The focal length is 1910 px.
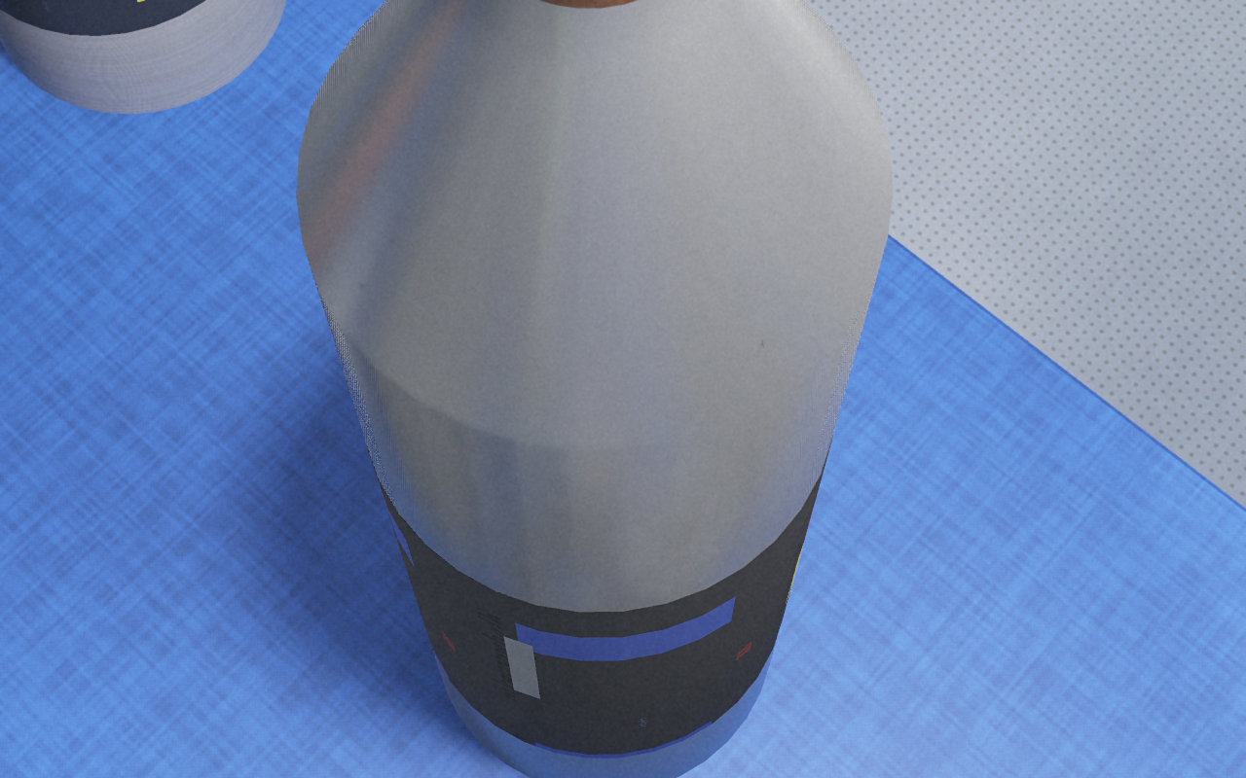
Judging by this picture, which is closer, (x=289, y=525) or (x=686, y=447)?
(x=686, y=447)

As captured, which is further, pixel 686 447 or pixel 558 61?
pixel 686 447

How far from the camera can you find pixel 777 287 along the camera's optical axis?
0.258 m

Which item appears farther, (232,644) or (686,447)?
(232,644)

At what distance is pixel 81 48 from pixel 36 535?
0.134 m

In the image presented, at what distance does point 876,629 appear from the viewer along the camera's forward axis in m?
0.494

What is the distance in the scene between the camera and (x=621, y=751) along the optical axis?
0.434 metres

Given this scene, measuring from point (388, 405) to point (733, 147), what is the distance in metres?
0.070

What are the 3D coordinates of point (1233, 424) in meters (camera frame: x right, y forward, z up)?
(0.446, 1.391, -0.026)

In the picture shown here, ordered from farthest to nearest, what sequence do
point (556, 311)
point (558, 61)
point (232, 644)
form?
point (232, 644)
point (556, 311)
point (558, 61)

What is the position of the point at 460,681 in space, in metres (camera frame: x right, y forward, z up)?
(-0.036, 0.429, -0.066)

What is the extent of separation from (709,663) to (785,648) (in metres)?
0.107

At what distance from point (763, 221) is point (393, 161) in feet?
0.162

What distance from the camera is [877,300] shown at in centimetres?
53.2

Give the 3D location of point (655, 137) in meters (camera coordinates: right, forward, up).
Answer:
(0.004, 0.235, 0.031)

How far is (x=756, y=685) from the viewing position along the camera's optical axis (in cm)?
46.0

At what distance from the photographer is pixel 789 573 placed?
38.8 cm

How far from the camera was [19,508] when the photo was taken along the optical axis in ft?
1.662

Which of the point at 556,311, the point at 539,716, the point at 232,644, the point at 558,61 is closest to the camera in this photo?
the point at 558,61

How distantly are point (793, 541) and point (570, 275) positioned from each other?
0.420 ft

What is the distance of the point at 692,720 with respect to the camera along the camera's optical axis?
427 mm

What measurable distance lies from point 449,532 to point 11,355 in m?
0.251

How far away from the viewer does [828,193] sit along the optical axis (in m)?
0.260
